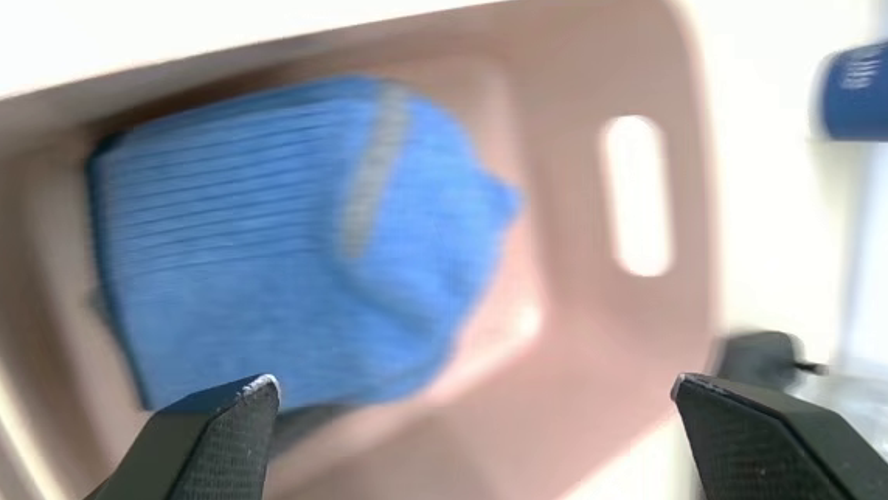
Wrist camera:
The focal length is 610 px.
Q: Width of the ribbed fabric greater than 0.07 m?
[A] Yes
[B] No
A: A
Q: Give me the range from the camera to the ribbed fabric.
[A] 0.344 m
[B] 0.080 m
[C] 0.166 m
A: C
